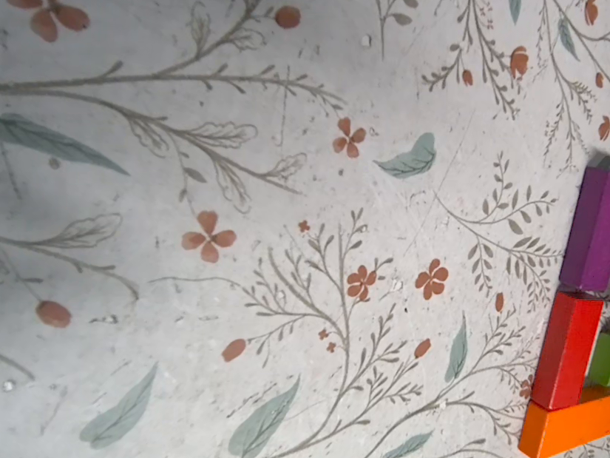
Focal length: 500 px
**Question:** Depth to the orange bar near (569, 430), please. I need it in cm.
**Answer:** 25.1

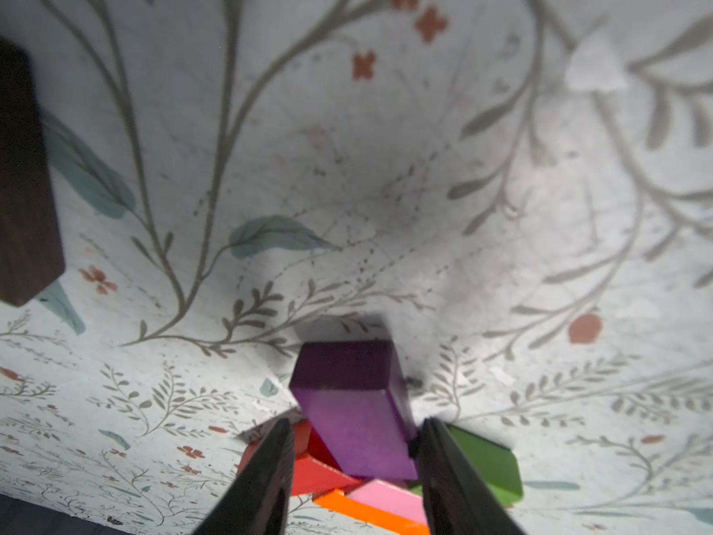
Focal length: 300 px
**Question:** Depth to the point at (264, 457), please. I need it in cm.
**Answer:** 7.7

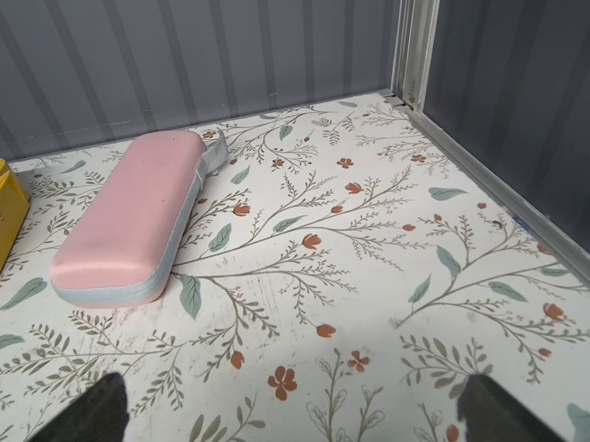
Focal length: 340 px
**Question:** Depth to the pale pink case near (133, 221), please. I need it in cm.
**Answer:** 25.1

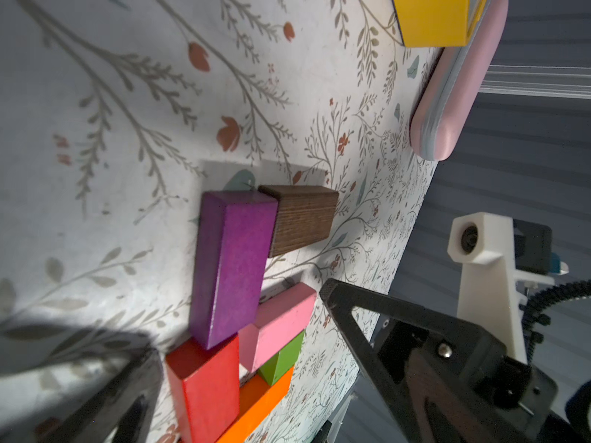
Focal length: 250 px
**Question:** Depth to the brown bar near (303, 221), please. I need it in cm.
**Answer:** 12.5

